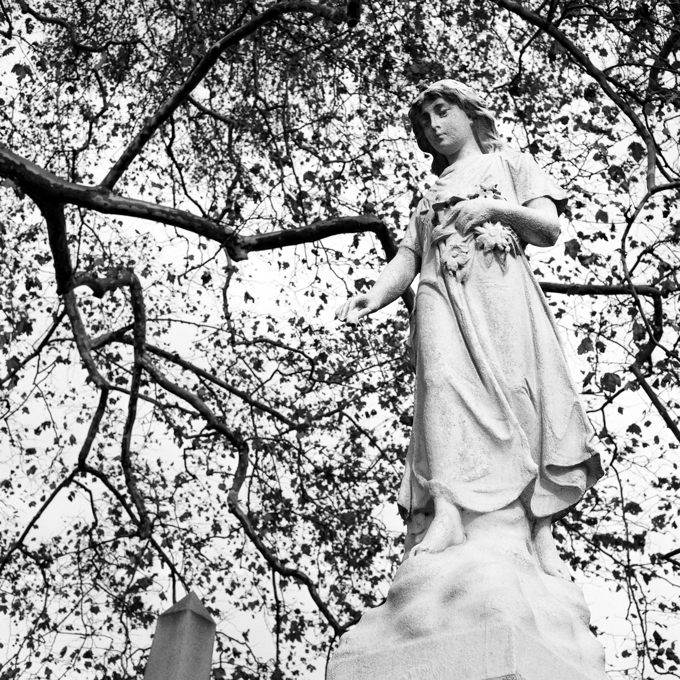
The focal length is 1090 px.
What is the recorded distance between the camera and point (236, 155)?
462 inches

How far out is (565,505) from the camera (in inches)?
172

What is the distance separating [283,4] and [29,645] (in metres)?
7.00

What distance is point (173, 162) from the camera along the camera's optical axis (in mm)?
12109

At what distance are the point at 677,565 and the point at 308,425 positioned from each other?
3.90 meters

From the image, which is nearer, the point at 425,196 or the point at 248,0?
the point at 425,196

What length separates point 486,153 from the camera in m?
5.34

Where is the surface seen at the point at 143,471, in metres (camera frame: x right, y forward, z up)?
(-2.23, 12.38, -1.50)

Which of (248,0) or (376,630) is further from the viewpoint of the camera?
(248,0)

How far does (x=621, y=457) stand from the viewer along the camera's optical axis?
11.0 meters

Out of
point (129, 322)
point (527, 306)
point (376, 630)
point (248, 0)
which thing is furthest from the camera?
point (129, 322)

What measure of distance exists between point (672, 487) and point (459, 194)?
696 centimetres

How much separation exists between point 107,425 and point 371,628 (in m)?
9.00

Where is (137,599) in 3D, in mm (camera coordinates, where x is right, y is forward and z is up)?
(-2120, 11414, -2722)

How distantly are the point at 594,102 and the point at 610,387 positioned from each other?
9.43 feet

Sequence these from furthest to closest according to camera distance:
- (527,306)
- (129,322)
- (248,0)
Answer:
(129,322) → (248,0) → (527,306)

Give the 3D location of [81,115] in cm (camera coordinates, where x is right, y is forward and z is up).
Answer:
(-287, 1212, 250)

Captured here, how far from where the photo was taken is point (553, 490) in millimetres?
4387

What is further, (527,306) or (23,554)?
(23,554)

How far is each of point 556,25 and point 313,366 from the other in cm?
434

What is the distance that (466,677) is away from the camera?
347 centimetres

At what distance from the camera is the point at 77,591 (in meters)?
11.8

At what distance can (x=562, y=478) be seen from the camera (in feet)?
14.4
